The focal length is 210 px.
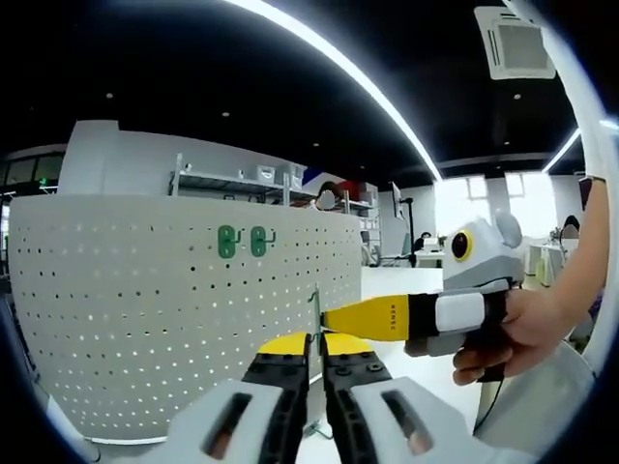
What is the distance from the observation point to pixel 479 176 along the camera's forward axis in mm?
4198

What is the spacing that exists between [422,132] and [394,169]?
168.1 centimetres

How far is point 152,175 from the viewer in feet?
6.29

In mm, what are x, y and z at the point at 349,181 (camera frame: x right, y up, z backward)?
(910, 1373, -4888)

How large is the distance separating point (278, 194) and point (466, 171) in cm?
501.9

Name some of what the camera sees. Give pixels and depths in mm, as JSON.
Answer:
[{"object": "white perforated mounting plate", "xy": [145, 290], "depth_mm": 175}]

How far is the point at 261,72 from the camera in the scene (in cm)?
162.5

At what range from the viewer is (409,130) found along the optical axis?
2551 mm

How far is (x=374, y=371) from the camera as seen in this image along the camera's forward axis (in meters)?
0.07

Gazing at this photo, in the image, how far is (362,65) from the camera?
64.38 inches

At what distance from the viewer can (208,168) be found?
8.332 feet

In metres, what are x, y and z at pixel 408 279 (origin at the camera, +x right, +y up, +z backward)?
(0.697, -0.314, -1.352)

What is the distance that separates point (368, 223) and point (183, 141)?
4.14m

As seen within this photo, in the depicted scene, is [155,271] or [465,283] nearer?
[465,283]

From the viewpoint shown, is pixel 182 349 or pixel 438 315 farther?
pixel 182 349

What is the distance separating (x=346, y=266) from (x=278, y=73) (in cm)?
225.8

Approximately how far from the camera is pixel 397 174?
4888 millimetres

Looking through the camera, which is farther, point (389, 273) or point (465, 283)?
point (389, 273)
